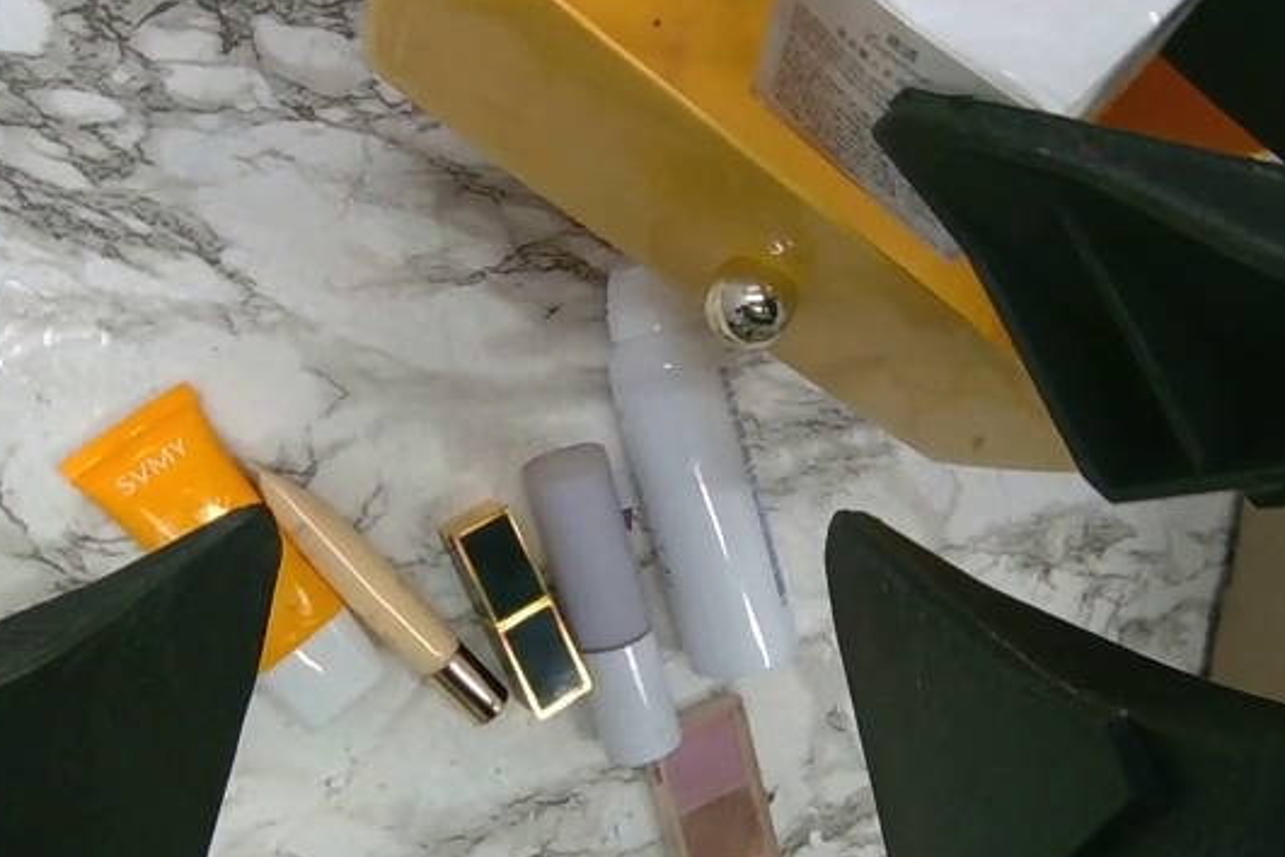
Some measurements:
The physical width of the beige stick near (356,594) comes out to 2.1 cm.
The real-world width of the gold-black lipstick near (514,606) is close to 2.4 cm.
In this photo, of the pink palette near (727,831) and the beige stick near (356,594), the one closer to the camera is the beige stick.
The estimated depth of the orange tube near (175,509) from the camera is 29.6 cm.
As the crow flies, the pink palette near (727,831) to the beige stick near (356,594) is 18.5 cm.
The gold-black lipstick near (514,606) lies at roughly 33.2 cm from the camera.
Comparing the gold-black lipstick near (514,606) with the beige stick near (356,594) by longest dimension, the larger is the beige stick.
